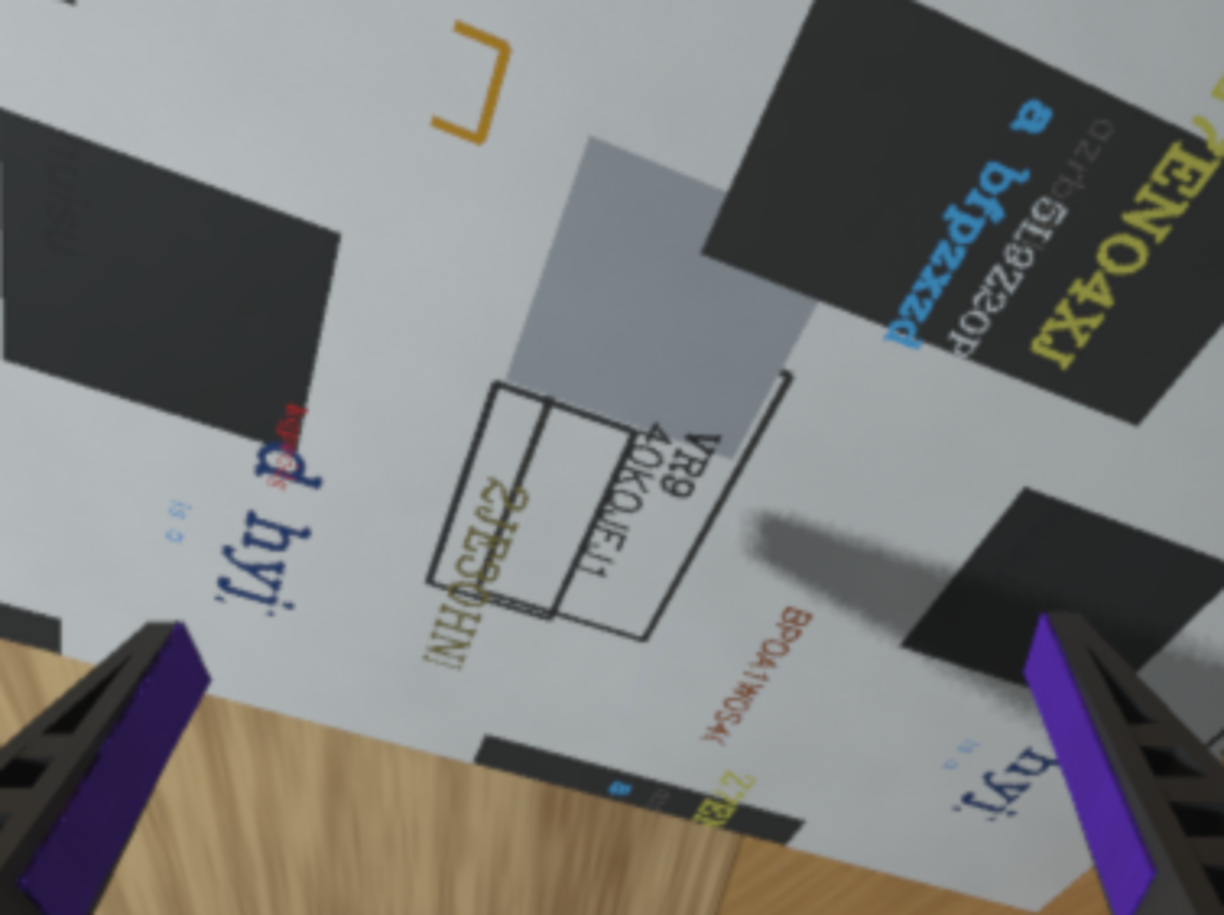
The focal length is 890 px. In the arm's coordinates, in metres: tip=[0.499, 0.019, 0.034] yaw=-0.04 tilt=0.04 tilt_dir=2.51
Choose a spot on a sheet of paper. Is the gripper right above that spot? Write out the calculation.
Sheet of paper: at (608, 209)
Going straight down, the gripper lands at: (652, 385)
Error right in the image ≈ -0.005 m
Error up in the image ≈ 0.031 m
Image right, in the arm's axes = (cos(yaw), sin(yaw)) = (cos(-0.04), sin(-0.04)) = (0.999, -0.040)
Image up, in the arm's axes = (-sin(yaw), cos(yaw)) = (0.040, 0.999)
Move = error right × image right + error up × image up = -0.005 × (0.999, -0.040) + 0.031 × (0.040, 0.999) = (-0.004, 0.031) m
Target = tip + move = (0.499, 0.019) + (-0.004, 0.031) = (0.495, 0.050) m
Distance to move = √((-0.004)² + 0.031²) = 0.031 m
Lined up (within 0.02 m)? 0.031 ≥ 0.02, so no
